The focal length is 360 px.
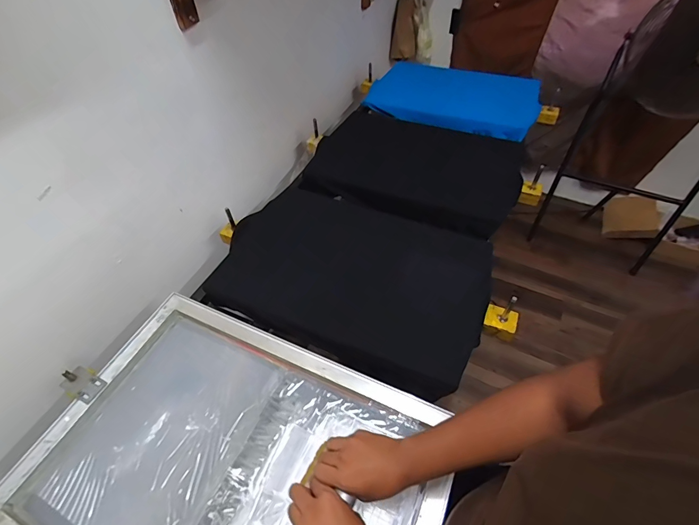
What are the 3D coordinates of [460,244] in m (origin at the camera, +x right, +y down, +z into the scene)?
(0.287, -0.046, 0.934)

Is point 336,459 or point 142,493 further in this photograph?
point 142,493

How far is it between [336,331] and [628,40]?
1722mm

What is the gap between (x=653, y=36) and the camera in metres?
1.474

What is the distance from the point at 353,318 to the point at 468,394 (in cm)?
105.2

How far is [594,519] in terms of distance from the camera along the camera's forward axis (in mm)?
249

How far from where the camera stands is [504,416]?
17.61 inches

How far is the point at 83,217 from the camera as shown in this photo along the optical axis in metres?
0.767

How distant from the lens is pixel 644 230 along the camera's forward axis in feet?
6.644

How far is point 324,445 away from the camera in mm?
557

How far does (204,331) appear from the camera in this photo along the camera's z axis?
0.769 meters

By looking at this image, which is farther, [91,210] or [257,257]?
[257,257]

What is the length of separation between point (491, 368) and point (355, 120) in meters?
1.217

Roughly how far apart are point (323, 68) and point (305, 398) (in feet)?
4.101

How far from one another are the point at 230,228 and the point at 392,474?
0.739 m

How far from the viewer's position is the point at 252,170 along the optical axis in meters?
1.174

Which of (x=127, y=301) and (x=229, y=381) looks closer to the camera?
(x=229, y=381)

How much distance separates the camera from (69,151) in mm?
722

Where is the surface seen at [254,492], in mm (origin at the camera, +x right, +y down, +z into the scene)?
(-156, 376, 588)

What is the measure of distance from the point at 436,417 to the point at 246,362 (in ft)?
1.249

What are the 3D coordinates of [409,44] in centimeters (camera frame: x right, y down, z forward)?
(30.1, -108.5, 179.8)

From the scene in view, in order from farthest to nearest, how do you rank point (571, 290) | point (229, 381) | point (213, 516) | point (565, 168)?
point (565, 168) > point (571, 290) > point (229, 381) > point (213, 516)

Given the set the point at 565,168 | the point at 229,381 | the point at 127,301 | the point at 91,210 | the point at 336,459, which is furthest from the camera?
the point at 565,168
